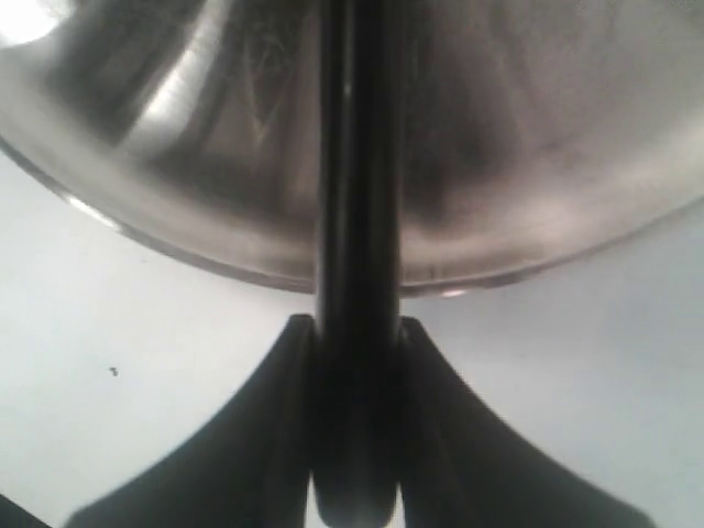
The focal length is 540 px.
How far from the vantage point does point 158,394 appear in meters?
0.173

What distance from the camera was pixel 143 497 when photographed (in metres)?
0.062

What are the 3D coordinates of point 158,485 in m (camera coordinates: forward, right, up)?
(0.065, -0.023, -0.029)

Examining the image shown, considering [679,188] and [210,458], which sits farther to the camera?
[679,188]

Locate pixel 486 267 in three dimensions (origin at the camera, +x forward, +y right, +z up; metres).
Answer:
(0.143, 0.036, -0.007)

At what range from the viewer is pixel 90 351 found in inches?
6.83

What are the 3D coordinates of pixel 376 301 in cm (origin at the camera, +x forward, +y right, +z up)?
(9.6, 0.5, -1.1)

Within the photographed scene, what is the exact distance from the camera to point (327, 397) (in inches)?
3.89

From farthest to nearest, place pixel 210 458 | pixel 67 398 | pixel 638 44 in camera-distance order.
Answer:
pixel 67 398
pixel 638 44
pixel 210 458

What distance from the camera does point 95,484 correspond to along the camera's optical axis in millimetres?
186

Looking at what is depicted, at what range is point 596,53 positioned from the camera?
12.5cm

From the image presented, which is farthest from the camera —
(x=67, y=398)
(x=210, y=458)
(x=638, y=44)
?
(x=67, y=398)

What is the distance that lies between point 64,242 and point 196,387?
0.059m

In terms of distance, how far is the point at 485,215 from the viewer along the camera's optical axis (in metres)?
0.140

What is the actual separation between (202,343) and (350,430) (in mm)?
81

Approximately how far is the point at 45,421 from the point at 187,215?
0.310 feet

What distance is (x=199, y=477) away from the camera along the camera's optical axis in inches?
2.60

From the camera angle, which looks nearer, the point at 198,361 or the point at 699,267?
the point at 699,267

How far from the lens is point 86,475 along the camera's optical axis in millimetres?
186

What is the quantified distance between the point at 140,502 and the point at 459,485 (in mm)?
36

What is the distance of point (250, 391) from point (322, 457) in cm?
2.4

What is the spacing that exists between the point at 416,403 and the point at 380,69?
0.182 ft

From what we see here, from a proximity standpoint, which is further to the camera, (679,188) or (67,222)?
(67,222)
